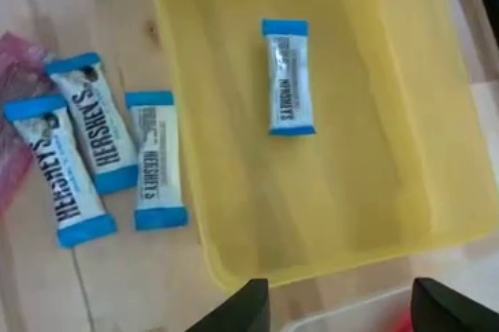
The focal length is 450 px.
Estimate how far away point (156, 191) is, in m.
0.28
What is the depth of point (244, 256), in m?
0.30
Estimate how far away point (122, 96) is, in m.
0.30
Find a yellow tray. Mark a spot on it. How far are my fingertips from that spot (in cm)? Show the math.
Where the fingertips would meet: at (352, 303), depth ~ 10.9 cm
Yellow tray: at (360, 194), depth ~ 32.9 cm
Forward = object depth - fingertip depth = 32.9 - 10.9 = 22.0 cm
Right of the fingertips ~ 2.7 cm
Down from the fingertips ~ -4.3 cm
Total distance = sqrt(forward**2 + right**2 + down**2) = sqrt(22.0**2 + 2.7**2 + (-4.3)**2) = 22.6 cm
